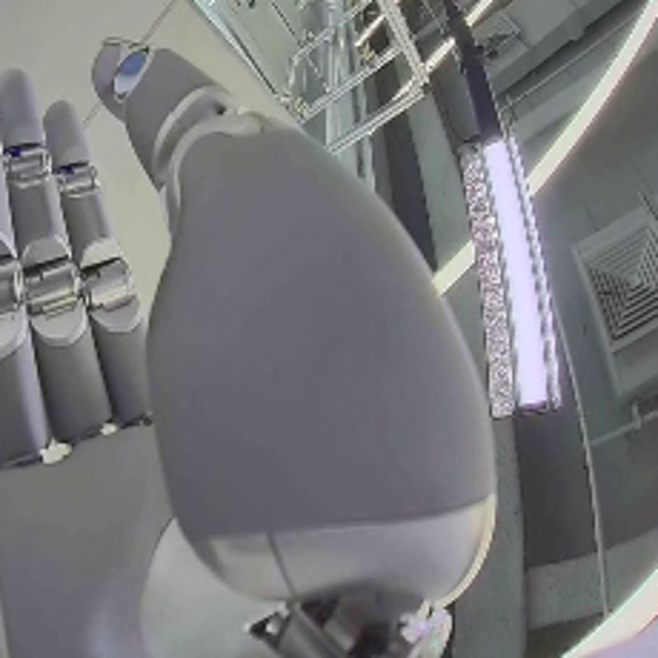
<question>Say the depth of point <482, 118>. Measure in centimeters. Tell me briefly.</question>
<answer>In camera coordinates, point <482, 118> has a depth of 61.9 centimeters.</answer>
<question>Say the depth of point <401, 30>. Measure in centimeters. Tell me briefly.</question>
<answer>In camera coordinates, point <401, 30> has a depth of 107.6 centimeters.</answer>
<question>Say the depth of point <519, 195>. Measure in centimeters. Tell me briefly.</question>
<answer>In camera coordinates, point <519, 195> has a depth of 59.1 centimeters.</answer>
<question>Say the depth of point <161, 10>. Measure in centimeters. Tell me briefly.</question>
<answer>In camera coordinates, point <161, 10> has a depth of 118.5 centimeters.</answer>
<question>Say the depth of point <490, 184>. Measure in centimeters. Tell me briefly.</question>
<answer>In camera coordinates, point <490, 184> has a depth of 60.9 centimeters.</answer>
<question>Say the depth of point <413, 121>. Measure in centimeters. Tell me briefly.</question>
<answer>In camera coordinates, point <413, 121> has a depth of 244.8 centimeters.</answer>
